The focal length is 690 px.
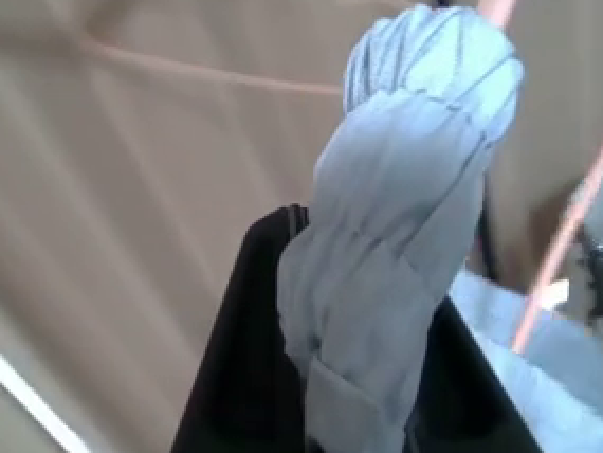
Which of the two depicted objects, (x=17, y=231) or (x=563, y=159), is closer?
(x=17, y=231)

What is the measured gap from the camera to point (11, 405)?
2.657 ft

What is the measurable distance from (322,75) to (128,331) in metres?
0.401

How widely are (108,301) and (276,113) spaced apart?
0.304 meters

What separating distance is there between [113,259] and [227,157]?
18.0 centimetres

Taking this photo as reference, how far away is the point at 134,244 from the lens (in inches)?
31.64

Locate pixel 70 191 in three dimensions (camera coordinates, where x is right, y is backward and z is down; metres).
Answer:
(-0.247, -0.730, -0.038)

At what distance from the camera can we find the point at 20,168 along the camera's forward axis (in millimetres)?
698

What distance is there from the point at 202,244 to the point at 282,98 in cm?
20.6

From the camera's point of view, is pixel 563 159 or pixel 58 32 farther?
pixel 563 159

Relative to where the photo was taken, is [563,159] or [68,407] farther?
[563,159]

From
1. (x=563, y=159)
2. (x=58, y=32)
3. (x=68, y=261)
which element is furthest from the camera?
(x=563, y=159)

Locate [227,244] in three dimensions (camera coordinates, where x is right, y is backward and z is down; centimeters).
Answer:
(-9.7, -89.0, 2.2)

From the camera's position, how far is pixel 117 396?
88.8 centimetres

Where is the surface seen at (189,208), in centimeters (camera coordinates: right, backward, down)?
(-13.7, -83.4, -2.3)

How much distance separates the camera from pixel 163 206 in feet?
2.675

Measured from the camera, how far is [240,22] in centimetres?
76.2

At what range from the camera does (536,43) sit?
1022 mm

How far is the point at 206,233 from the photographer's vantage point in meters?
0.864

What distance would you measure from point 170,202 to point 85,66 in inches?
7.63

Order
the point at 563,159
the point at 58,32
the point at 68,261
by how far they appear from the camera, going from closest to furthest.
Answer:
the point at 58,32
the point at 68,261
the point at 563,159

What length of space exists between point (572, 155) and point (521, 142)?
5.35 inches

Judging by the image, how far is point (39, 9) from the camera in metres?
0.635
